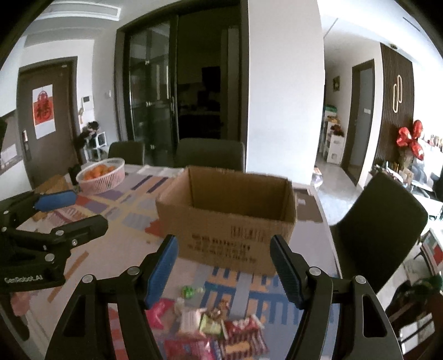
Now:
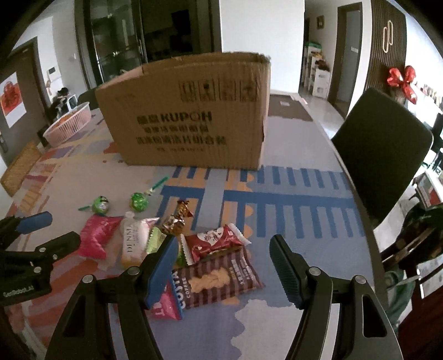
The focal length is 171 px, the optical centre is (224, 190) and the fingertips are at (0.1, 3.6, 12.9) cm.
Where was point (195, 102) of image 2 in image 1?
[240, 238]
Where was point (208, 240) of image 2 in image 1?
[239, 326]
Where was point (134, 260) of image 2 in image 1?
[188, 333]
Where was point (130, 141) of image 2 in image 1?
[181, 244]
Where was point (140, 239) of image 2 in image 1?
[195, 322]
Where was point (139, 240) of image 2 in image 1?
[194, 322]
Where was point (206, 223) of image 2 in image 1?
[236, 312]
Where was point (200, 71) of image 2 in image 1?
[248, 224]
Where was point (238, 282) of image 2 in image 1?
[254, 349]
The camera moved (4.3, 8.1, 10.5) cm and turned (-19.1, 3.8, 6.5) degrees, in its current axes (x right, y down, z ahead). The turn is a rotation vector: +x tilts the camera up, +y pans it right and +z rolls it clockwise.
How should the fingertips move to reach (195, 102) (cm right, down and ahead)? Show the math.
In image 1: (240, 238)
Lens distortion: too large to triangulate
Depth by eye ≈ 16.9 cm
Right of the camera ≈ -3.1 cm
Down from the camera ≈ -9.8 cm
From the fingertips = (right, down, depth) - fingertips = (-3.1, -9.8, 16.9) - (0.1, 3.6, 12.9) = (-3.2, -13.4, 4.0) cm
Between the fingers? no
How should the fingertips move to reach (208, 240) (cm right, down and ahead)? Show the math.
In image 1: (239, 326)
Lens distortion: too large to triangulate
Depth by eye ≈ 15.9 cm
Right of the camera ≈ -1.5 cm
Down from the camera ≈ 4.8 cm
From the fingertips = (right, down, depth) - fingertips = (-1.5, 4.8, 15.9) - (0.1, 3.6, 12.9) = (-1.6, 1.2, 3.0) cm
Between the fingers? no
